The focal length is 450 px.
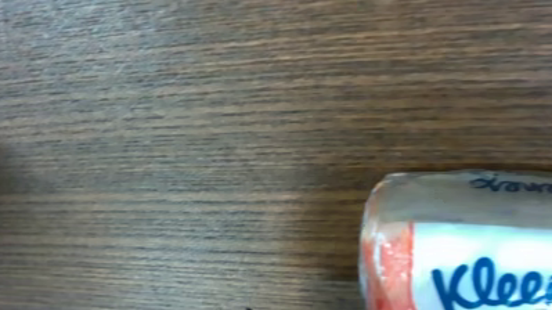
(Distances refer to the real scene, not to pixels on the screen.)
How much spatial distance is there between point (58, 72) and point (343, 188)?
0.071 m

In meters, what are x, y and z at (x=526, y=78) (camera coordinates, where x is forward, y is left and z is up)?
(0.084, -0.046, 0.014)

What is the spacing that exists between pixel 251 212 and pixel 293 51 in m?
0.038

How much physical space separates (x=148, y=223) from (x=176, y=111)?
1.23 inches

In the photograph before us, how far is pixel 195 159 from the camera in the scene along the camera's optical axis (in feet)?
0.341

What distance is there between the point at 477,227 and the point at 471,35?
3.6 cm

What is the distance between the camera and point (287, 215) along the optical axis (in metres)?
0.104

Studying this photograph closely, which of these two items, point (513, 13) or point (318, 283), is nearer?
point (513, 13)

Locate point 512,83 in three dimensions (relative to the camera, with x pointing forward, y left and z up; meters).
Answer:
(0.085, -0.044, 0.013)

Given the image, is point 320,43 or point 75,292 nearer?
point 320,43

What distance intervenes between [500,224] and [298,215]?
4.5 centimetres

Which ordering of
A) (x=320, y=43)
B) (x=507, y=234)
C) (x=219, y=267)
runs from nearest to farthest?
(x=507, y=234), (x=320, y=43), (x=219, y=267)

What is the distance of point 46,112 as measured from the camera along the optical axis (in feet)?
0.354

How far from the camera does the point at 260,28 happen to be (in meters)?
0.091

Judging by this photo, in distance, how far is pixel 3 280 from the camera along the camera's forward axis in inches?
5.15

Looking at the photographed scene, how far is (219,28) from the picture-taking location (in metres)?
0.093

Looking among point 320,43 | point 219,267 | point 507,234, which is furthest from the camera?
point 219,267

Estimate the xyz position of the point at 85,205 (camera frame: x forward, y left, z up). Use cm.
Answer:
(11.5, 5.0, -1.3)

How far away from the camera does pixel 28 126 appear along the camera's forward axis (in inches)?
4.35

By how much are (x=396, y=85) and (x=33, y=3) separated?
81 mm

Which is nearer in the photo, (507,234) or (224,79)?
(507,234)

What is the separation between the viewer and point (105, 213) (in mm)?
114

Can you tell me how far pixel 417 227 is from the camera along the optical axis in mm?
72
